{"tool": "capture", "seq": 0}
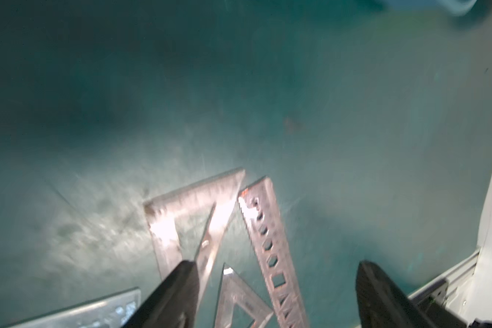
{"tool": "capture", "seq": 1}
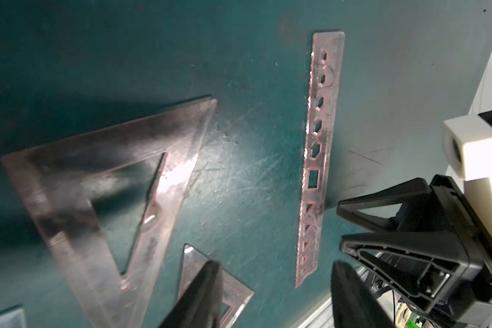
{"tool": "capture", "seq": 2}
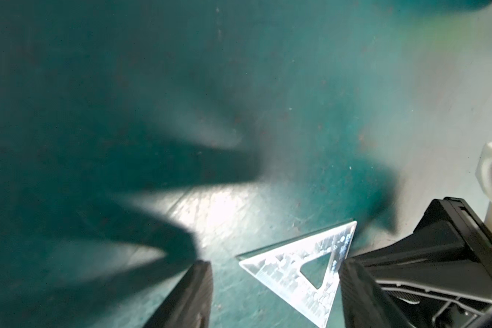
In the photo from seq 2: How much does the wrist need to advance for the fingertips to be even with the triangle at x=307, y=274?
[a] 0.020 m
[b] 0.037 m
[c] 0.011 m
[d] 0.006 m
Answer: b
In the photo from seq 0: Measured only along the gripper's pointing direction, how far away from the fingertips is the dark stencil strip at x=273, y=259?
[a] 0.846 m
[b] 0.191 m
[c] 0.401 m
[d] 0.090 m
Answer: d
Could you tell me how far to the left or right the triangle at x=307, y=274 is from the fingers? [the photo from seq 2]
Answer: 0.017 m to the right
